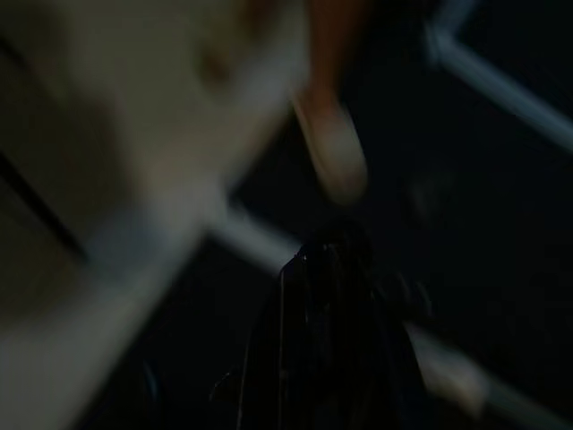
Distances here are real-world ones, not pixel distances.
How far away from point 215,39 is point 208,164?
37.0 cm

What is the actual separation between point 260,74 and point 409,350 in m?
0.94

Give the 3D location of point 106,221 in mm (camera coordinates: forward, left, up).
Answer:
(787, 392, -23)

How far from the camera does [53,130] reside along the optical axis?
84.3 centimetres

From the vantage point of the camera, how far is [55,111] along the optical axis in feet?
2.81

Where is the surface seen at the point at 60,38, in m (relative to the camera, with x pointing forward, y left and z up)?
(0.923, 0.580, 0.440)

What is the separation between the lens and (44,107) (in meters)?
0.86

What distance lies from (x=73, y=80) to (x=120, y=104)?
0.443 ft

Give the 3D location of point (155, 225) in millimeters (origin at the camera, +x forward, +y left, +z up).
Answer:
(795, 289, -31)

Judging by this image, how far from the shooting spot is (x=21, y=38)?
2.989ft

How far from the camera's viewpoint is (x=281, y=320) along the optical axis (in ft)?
0.28

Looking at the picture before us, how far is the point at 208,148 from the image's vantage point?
84.4 cm

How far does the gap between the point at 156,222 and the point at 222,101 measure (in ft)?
1.09

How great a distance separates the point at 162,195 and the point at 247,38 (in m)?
0.50

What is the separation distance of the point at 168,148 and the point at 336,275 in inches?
31.90

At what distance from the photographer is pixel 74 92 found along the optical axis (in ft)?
2.88

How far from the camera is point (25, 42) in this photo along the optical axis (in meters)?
0.91

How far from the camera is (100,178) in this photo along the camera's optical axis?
0.82 meters
